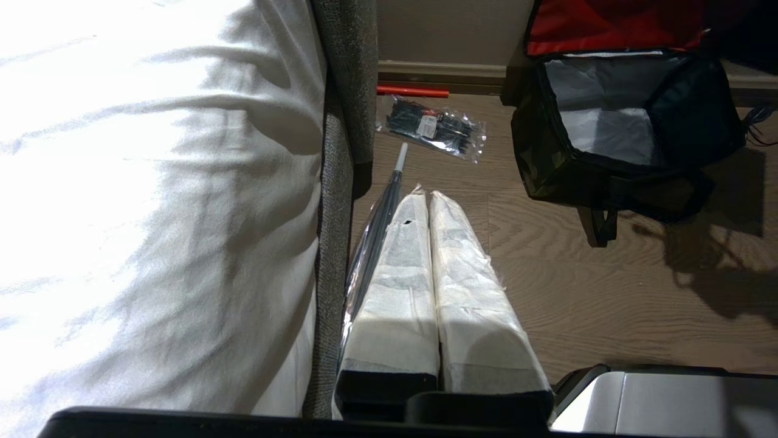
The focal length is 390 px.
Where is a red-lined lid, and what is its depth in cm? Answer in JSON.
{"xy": [574, 25], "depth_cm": 64.7}
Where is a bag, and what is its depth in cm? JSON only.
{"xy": [625, 120], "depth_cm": 74.0}
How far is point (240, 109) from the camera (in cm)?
23.4
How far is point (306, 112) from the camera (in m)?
0.348
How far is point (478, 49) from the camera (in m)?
0.769
